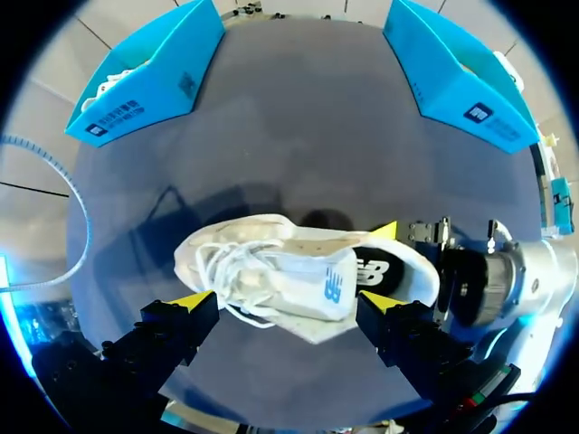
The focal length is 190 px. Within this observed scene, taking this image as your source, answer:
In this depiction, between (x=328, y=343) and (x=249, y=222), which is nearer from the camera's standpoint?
(x=249, y=222)

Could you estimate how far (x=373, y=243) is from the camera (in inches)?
5.98

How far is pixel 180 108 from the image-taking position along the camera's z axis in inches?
10.04

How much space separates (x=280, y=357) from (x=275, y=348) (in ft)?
0.063

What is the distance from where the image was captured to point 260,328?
0.241 meters

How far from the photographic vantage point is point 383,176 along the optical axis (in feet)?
0.788

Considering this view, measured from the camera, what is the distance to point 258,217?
0.711 feet

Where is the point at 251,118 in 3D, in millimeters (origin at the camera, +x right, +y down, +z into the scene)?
(-57, -157, 261)

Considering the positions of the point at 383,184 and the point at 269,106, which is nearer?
the point at 383,184

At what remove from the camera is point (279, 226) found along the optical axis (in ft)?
0.642

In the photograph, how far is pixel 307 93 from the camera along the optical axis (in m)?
0.256

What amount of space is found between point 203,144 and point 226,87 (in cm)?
12.1

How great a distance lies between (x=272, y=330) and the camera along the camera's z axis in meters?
0.240

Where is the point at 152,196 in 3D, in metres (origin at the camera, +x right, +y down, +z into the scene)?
(-0.233, -0.042, 0.268)

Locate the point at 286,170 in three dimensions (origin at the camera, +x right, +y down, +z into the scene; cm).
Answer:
(-0.2, -6.8, 25.1)

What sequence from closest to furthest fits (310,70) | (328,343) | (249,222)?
(249,222) → (328,343) → (310,70)

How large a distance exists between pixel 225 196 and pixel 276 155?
91mm

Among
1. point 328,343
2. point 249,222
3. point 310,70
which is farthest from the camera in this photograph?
point 310,70

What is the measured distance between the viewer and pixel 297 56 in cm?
26.3

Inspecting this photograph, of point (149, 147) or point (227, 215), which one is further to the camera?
point (149, 147)

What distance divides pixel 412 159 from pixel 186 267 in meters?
0.341

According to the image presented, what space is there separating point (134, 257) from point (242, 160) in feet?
0.883

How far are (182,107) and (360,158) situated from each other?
30.6cm
